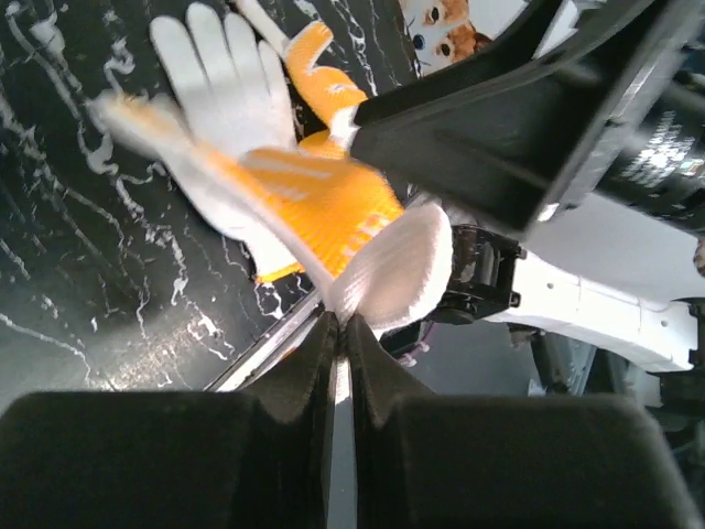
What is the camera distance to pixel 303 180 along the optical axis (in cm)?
21.9

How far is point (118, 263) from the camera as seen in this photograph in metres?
0.288

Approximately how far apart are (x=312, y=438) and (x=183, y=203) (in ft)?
1.015

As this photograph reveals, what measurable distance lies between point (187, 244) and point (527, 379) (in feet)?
2.249

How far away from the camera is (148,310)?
302 mm

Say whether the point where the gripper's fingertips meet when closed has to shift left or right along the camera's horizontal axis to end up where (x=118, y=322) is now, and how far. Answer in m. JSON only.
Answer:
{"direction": "left", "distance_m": 0.150}

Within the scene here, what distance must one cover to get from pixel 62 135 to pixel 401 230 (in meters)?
0.248

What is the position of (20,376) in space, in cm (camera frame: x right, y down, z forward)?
(-18.7, 6.2, 24.7)

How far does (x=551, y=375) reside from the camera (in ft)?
2.795

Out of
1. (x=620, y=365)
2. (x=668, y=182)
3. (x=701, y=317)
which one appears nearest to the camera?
(x=668, y=182)

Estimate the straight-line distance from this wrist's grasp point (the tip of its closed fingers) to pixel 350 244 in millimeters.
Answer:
45

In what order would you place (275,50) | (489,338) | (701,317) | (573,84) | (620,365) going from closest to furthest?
(573,84), (275,50), (701,317), (489,338), (620,365)

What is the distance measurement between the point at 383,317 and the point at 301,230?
6.5cm

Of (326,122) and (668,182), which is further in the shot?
(326,122)

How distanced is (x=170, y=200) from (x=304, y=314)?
16.0 centimetres

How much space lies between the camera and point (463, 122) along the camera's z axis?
16.3cm

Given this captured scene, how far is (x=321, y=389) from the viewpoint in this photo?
0.272ft

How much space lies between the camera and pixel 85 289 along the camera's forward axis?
273 millimetres

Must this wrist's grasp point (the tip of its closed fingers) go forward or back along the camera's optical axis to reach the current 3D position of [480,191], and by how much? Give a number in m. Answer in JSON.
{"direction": "forward", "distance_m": 0.024}

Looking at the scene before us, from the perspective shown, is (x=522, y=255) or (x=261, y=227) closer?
(x=261, y=227)

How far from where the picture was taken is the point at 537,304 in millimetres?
382

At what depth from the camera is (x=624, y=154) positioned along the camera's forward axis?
18.0 cm

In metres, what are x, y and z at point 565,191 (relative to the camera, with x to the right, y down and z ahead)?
(0.088, -0.031, 0.171)

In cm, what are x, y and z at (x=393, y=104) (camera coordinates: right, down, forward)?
(2.6, -8.6, 22.6)

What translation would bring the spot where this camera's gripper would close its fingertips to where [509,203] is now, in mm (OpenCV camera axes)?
(67, -45, 23)

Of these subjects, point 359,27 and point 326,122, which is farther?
point 359,27

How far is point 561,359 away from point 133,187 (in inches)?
33.51
